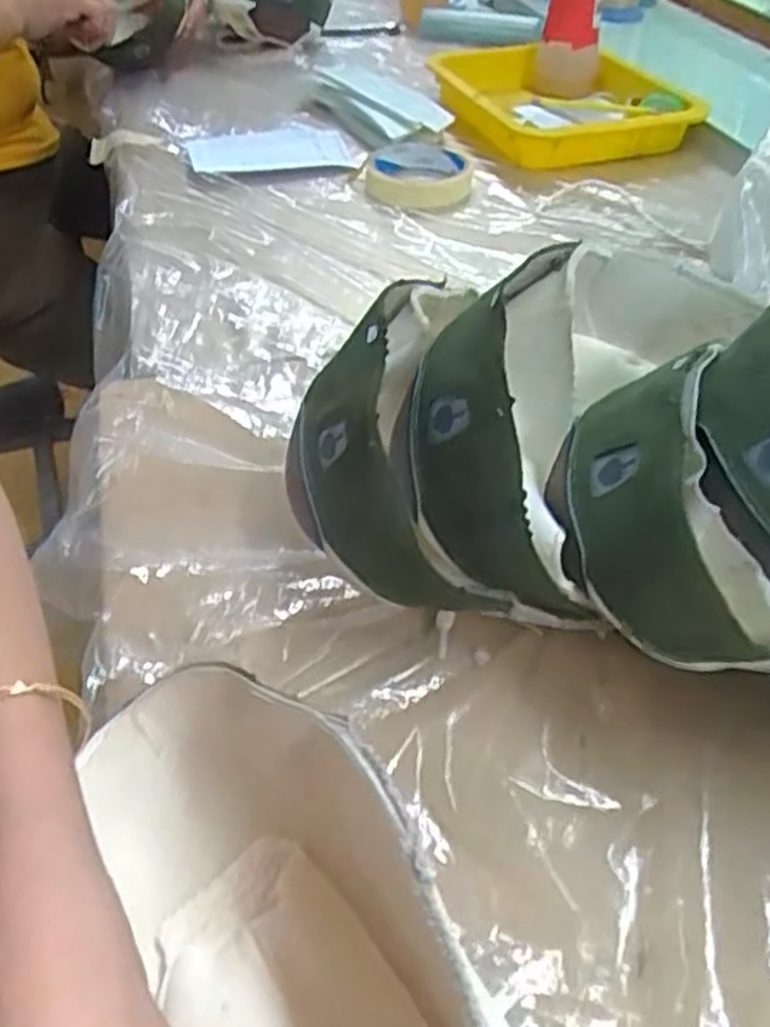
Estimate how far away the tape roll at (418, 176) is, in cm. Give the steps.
Edge pixels: (362, 172), (472, 180)
True size ≈ 9.3 cm
Apparent size = √((472 - 362)² + (180 - 172)²) = 110 px
Focal length ≈ 870 px
Depth = focal length × true size / apparent size = 870 × 9.3 / 110 = 73.6 cm
